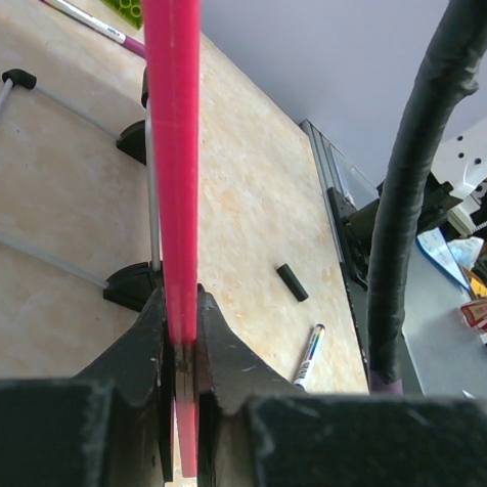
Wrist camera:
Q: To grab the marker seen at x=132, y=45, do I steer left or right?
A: left
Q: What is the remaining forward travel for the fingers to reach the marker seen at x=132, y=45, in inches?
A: approximately 16.0 in
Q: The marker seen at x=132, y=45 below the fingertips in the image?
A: no
